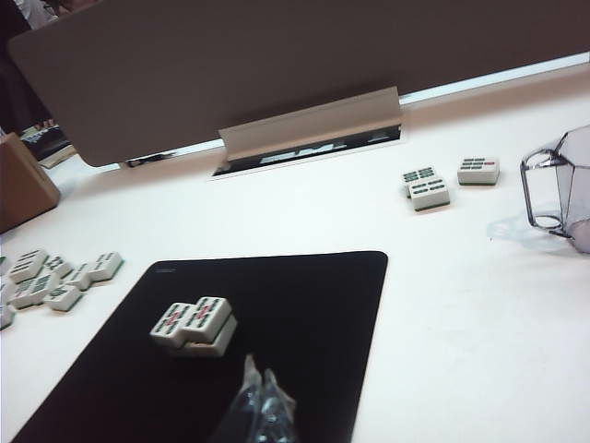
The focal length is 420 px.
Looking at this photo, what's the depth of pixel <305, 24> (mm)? ~721 mm
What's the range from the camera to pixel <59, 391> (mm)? ~479 mm
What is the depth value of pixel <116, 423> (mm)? ~416 mm
